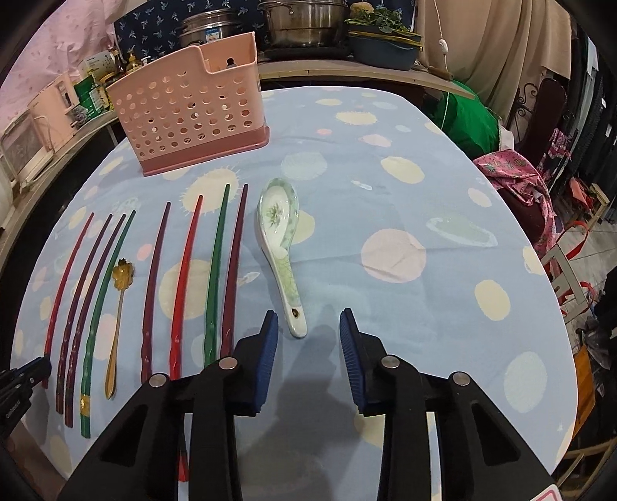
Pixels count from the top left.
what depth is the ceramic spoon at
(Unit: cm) 17.1
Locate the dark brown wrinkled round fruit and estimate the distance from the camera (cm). Not in view
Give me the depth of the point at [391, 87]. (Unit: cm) 52.3
